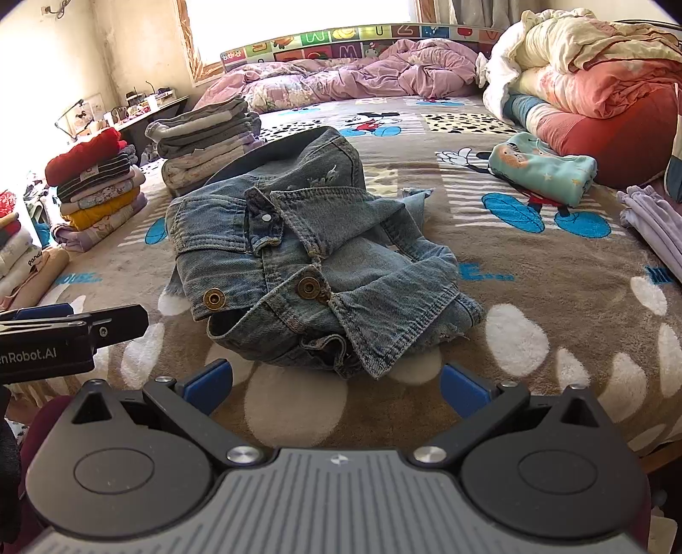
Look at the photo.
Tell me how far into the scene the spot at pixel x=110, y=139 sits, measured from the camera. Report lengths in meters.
The camera is 0.494 meters from the spot at pixel x=110, y=139.

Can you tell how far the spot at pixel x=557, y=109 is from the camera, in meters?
Its depth is about 0.592 meters.

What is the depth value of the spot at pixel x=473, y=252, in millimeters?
Looks like 354 millimeters.

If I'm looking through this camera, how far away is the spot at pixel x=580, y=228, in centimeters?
Approximately 36.1 centimeters.

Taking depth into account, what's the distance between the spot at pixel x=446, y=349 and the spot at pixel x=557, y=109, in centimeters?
It comes to 79.0 centimeters.

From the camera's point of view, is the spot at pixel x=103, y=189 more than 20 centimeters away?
yes

